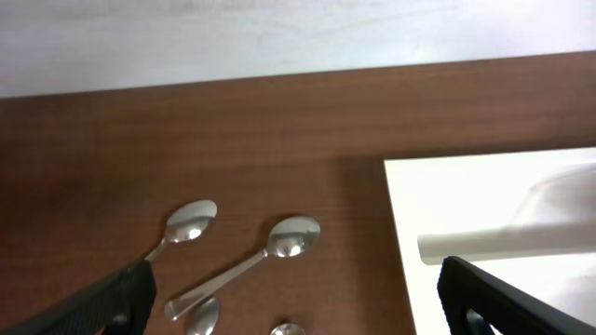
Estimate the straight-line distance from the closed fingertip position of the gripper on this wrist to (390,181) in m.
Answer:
0.24

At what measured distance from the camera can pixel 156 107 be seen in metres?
0.44

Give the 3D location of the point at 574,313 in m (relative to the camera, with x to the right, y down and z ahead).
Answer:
(0.278, 0.147, 0.303)

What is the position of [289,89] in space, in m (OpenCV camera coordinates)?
(-0.015, -0.116, 0.449)

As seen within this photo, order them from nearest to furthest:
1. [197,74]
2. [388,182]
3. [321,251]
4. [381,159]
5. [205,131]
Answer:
1. [388,182]
2. [321,251]
3. [381,159]
4. [205,131]
5. [197,74]

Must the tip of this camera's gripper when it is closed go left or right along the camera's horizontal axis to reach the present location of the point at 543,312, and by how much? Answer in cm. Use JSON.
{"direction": "right", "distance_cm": 5.0}

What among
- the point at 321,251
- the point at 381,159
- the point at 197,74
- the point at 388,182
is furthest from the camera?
the point at 197,74

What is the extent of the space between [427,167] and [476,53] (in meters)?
0.26

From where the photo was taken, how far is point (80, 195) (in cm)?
37.7

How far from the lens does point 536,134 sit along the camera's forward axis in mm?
404

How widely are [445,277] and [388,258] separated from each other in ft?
0.84

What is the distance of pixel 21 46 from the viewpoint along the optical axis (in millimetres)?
388

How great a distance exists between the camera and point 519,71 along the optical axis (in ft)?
1.50

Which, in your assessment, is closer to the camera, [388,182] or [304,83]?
[388,182]

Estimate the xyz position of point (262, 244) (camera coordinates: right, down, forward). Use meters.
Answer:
(-0.042, 0.087, 0.344)

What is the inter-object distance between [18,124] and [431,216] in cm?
57.8

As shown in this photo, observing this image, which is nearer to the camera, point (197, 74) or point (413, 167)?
point (413, 167)

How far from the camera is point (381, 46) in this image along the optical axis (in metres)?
0.43

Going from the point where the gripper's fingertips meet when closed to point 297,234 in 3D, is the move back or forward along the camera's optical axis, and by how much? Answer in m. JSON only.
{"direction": "forward", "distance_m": 0.244}

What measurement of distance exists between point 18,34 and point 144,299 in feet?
1.53

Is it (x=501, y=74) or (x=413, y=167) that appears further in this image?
(x=501, y=74)

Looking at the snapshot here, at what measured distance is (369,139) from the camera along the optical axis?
1.332 feet

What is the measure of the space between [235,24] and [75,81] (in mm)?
259

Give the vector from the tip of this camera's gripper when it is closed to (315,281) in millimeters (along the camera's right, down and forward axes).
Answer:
(18, 88, 229)

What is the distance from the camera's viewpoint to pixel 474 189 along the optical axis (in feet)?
1.19

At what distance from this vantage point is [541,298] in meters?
0.31

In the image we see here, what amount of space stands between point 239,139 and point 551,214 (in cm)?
39.3
